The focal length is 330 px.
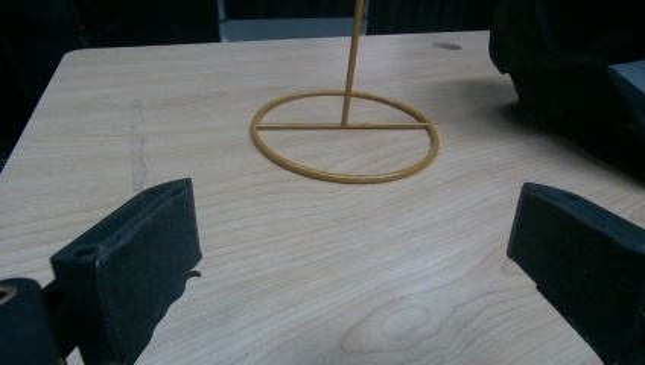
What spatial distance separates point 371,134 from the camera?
28.5cm

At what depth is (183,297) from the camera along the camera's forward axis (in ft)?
0.486

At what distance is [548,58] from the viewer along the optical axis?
10.36 inches

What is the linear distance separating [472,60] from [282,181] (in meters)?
0.418

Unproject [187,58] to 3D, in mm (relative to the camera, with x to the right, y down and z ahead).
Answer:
(-176, -163, 430)

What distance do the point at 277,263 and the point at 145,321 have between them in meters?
0.102

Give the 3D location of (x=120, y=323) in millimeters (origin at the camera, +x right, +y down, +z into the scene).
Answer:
(-37, 26, 60)

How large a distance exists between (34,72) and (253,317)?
146.7 cm

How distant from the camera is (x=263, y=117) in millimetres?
300

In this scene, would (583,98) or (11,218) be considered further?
(583,98)

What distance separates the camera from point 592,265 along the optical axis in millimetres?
68

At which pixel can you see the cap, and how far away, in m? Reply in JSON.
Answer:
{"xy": [571, 69], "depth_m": 0.256}

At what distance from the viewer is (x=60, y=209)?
190mm

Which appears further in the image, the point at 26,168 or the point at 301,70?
the point at 301,70

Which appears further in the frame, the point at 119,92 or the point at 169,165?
the point at 119,92

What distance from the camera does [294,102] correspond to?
33.0 centimetres

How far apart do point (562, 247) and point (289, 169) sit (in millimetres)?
180

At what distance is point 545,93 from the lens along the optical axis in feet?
0.960
